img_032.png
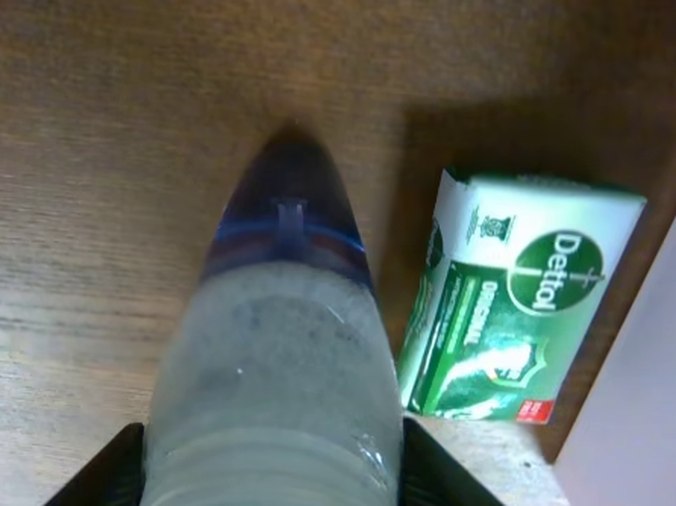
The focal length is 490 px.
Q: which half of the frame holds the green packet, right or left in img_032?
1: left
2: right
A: 2
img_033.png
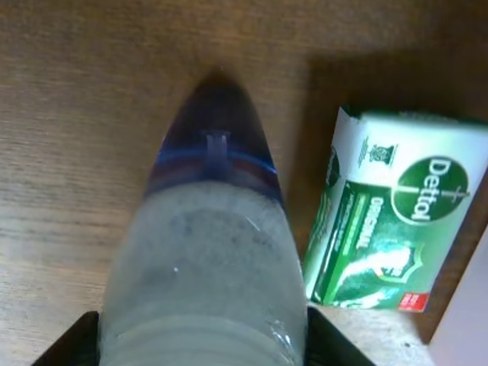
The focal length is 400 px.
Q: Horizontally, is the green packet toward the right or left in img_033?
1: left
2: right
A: 2
